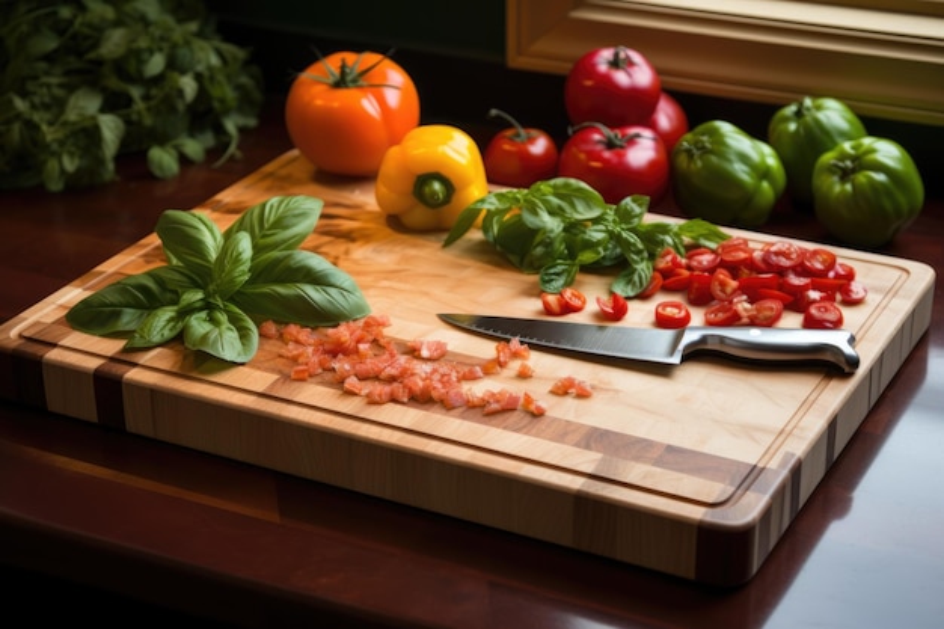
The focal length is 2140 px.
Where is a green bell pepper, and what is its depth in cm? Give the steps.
Pixel: (867, 190)
Endpoints: (813, 208), (920, 174)
Size in the image = √((920 − 813)² + (208 − 174)²) = 112 px
Actual size ≈ 7.8 cm
Depth = focal length × actual size ÷ size in the image = 2140 × 7.8 ÷ 112 = 149.0 cm
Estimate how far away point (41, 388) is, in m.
1.352
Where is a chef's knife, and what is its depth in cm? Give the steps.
Pixel: (668, 341)
Endpoints: (439, 317), (858, 356)
Size in the image = √((858 − 439)² + (356 − 317)²) = 421 px
Actual size ≈ 26.1 cm
Depth = focal length × actual size ÷ size in the image = 2140 × 26.1 ÷ 421 = 132.7 cm
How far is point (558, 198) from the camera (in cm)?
145.3
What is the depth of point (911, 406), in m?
1.343
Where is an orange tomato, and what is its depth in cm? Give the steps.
Pixel: (350, 112)
Endpoints: (291, 141), (412, 80)
Size in the image = √((412 − 291)² + (141 − 80)²) = 136 px
Actual size ≈ 10.1 cm
Depth = focal length × actual size ÷ size in the image = 2140 × 10.1 ÷ 136 = 158.9 cm
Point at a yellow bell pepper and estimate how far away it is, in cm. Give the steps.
Pixel: (430, 177)
Endpoints: (382, 210), (477, 147)
Size in the image = √((477 − 382)² + (210 − 147)²) = 114 px
Actual size ≈ 8.1 cm
Depth = focal length × actual size ÷ size in the image = 2140 × 8.1 ÷ 114 = 152.1 cm
